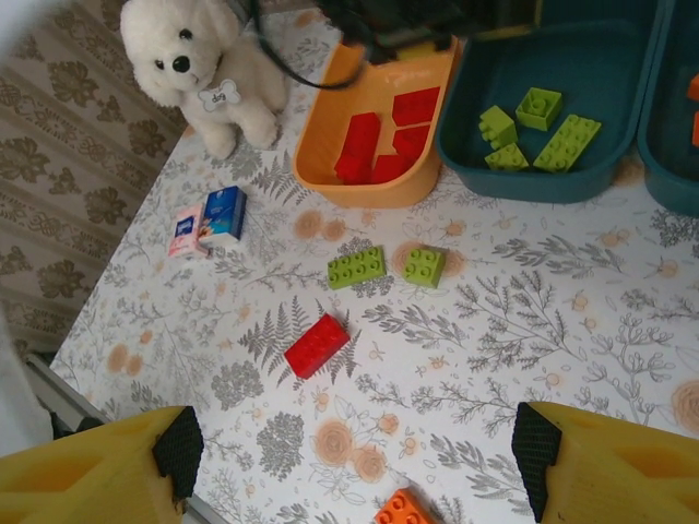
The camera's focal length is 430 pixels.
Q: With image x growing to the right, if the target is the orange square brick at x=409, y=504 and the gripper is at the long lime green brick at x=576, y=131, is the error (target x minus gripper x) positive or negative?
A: negative
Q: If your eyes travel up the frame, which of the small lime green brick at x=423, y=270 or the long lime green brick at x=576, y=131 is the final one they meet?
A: the long lime green brick
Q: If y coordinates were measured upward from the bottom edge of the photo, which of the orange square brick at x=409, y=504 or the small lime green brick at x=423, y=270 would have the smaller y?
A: the orange square brick
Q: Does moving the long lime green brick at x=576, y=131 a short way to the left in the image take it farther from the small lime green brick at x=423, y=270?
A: no
